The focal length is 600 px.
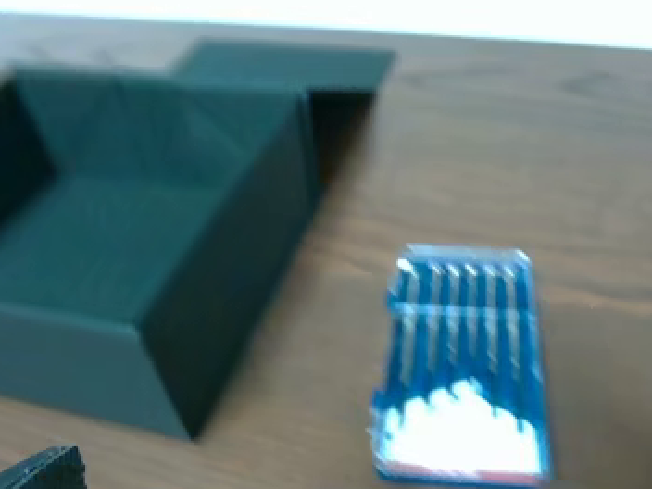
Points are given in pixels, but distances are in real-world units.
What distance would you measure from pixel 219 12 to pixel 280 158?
40.8 centimetres

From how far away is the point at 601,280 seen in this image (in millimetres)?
319

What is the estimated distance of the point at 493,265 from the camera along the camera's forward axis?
0.32 metres

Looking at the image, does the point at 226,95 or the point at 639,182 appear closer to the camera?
the point at 226,95

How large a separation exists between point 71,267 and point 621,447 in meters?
0.31

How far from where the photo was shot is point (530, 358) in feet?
0.89

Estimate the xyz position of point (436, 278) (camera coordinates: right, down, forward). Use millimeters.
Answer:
(58, 18, 314)

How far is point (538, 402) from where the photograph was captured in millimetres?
257

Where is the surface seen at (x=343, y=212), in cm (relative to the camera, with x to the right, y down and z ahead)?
(1.2, -2.0, 38.6)

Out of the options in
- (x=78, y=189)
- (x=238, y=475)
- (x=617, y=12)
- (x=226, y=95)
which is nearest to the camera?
(x=238, y=475)

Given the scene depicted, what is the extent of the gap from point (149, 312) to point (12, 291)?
6.95 inches

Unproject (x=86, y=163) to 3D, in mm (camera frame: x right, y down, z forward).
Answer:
(-164, -55, 428)

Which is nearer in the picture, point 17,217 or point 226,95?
point 226,95

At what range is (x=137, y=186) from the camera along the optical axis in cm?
42.3

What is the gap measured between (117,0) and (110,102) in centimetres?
37.0

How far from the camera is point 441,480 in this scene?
0.24 meters

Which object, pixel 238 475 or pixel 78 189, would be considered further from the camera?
pixel 78 189

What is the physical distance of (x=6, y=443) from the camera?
0.907ft

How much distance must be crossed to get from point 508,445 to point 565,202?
0.18 m

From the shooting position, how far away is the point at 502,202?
37.8cm

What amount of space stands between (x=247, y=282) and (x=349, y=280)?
67 millimetres

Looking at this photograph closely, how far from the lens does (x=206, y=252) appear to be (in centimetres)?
25.2

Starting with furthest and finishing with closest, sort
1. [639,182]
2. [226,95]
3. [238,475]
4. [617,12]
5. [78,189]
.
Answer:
[617,12], [78,189], [639,182], [226,95], [238,475]
